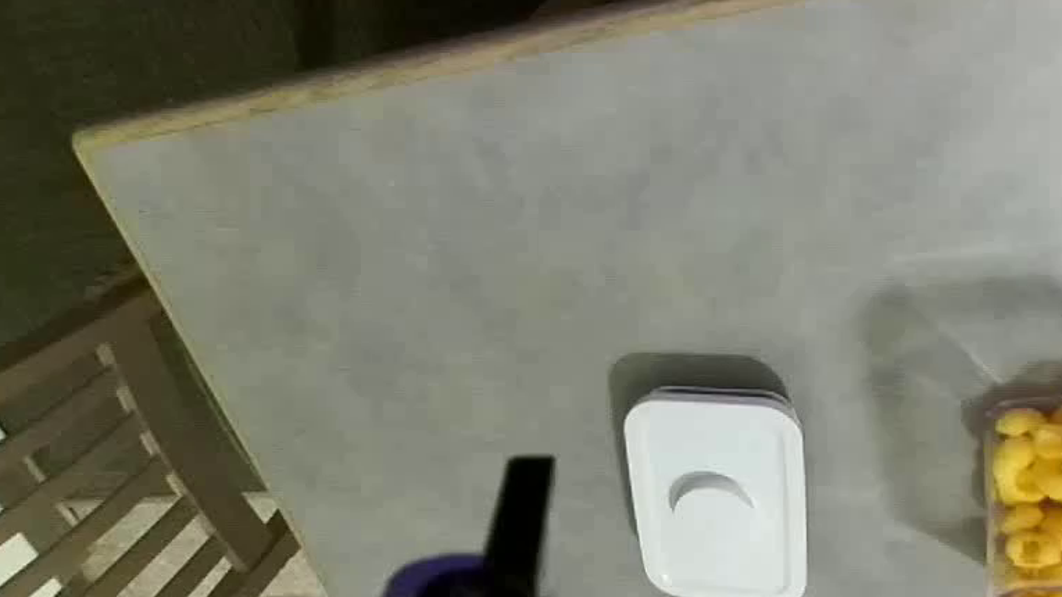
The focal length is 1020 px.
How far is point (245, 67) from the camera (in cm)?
160.1
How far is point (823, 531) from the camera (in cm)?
66.1
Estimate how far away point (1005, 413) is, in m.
0.559
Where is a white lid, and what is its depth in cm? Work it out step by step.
Pixel: (714, 442)
Endpoints: (632, 497), (804, 497)
Apparent size = 804 − 632 = 172 px
Physical size ≈ 10.8 cm
Distance = focal length × physical size ÷ apparent size = 1020 × 10.8 ÷ 172 = 64.0 cm
